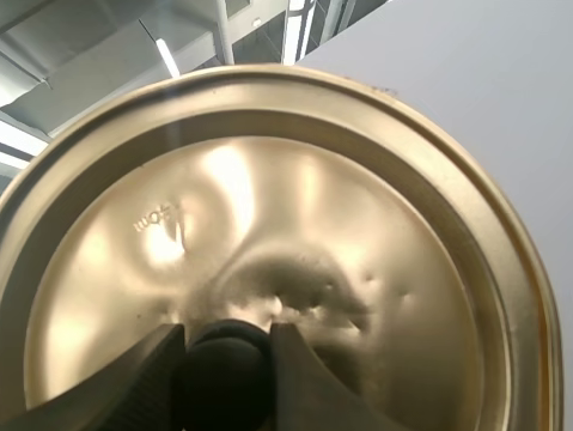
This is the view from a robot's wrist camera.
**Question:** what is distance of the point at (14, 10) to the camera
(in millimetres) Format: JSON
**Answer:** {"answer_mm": 1459}

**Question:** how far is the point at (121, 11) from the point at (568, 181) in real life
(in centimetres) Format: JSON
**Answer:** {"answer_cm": 165.8}

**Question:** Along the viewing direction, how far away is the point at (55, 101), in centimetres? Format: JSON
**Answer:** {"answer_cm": 195.8}

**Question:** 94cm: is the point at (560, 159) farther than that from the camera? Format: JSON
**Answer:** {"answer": false}

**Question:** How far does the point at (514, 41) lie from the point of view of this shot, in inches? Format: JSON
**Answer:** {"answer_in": 19.2}

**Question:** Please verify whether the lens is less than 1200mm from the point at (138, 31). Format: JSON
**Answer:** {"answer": false}

